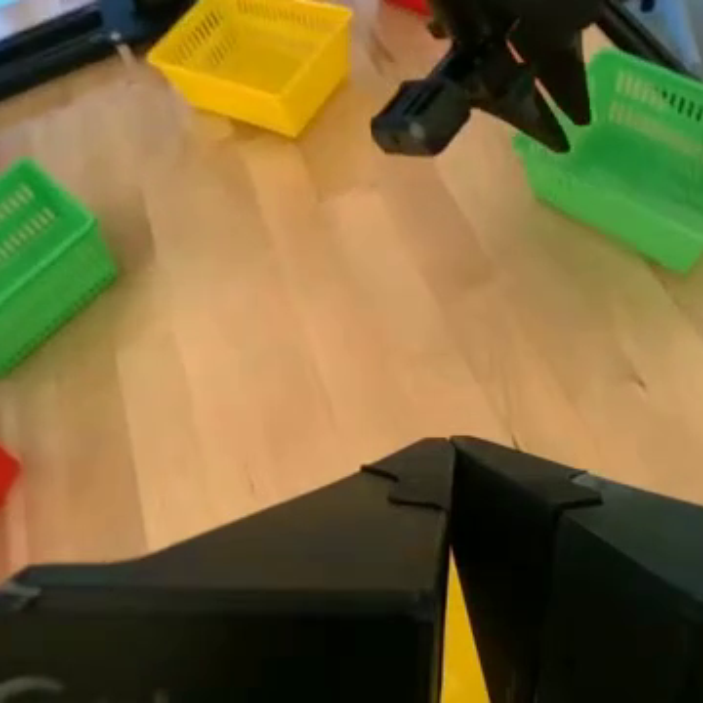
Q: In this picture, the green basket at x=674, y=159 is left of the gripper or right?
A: Right, I think.
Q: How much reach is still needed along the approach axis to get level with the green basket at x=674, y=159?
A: 0.400 m forward.
